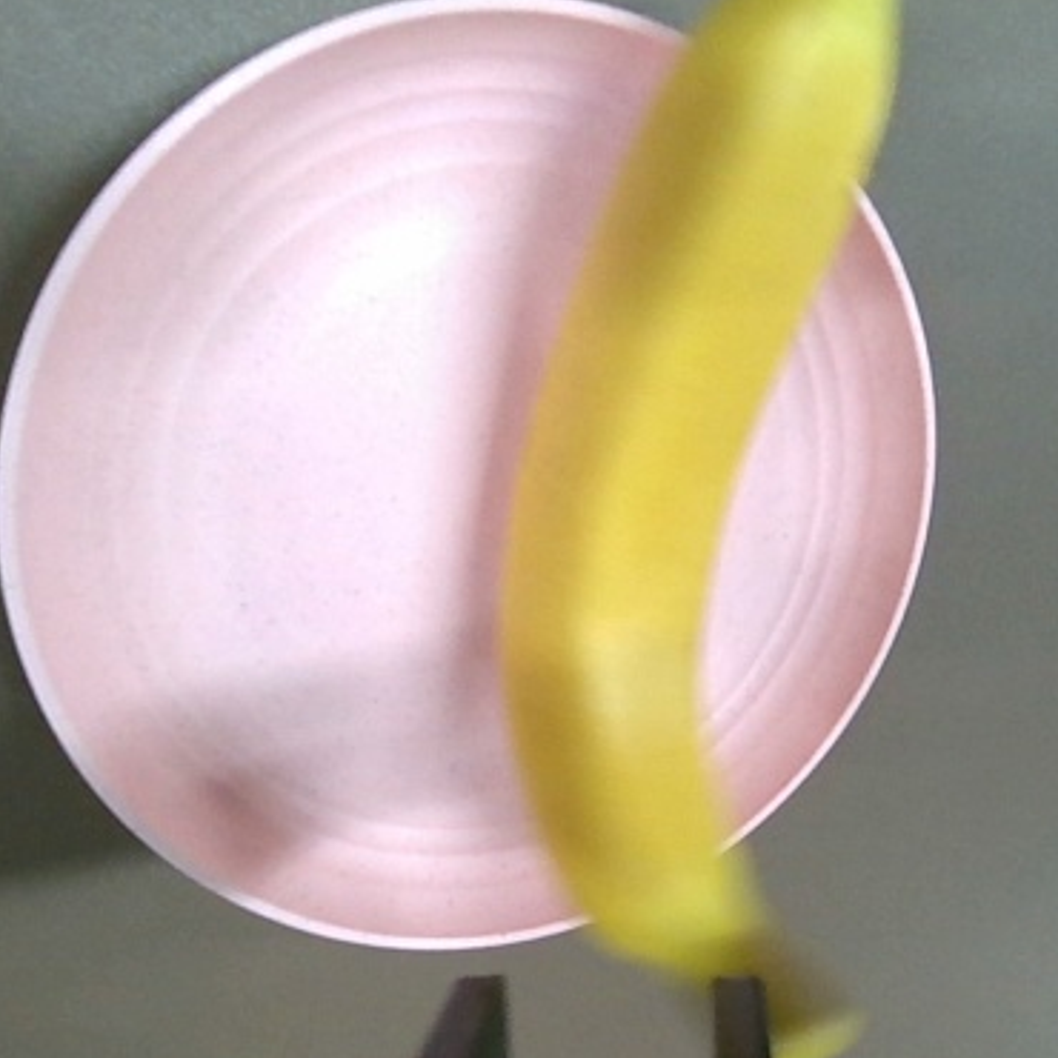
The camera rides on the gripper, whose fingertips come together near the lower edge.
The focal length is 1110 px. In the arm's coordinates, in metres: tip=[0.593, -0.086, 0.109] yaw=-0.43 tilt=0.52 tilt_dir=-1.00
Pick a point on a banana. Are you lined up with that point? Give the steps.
Banana: at (736, 195)
Spot straight below the gripper: (432, 752)
Error right in the image ~ 0.038 m
Error up in the image ~ 0.115 m
Image right, in the arm's axes = (cos(yaw), sin(yaw)) = (cos(-0.43), sin(-0.43)) = (0.909, -0.417)
Image up, in the arm's axes = (-sin(yaw), cos(yaw)) = (0.417, 0.909)
Move = error right * image right + error up * image up = 0.038 * (0.909, -0.417) + 0.115 * (0.417, 0.909) = (0.082, 0.089) m
Target = tip + move = (0.593, -0.086) + (0.082, 0.089) = (0.675, 0.003) m
Length of the move = sqrt(0.082**2 + 0.089**2) = 0.121 m
Lined up (within 0.02 m)? 0.121 >= 0.02, so no
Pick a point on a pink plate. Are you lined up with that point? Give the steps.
Pink plate: at (290, 330)
Spot straight below the gripper: (432, 752)
Error right in the image ~ -0.018 m
Error up in the image ~ 0.093 m
Image right, in the arm's axes = (cos(yaw), sin(yaw)) = (cos(-0.43), sin(-0.43)) = (0.909, -0.417)
Image up, in the arm's axes = (-sin(yaw), cos(yaw)) = (0.417, 0.909)
Move = error right * image right + error up * image up = -0.018 * (0.909, -0.417) + 0.093 * (0.417, 0.909) = (0.022, 0.092) m
Target = tip + move = (0.593, -0.086) + (0.022, 0.092) = (0.615, 0.006) m
Length of the move = sqrt(0.022**2 + 0.092**2) = 0.095 m
Lined up (within 0.02 m)? 0.095 >= 0.02, so no
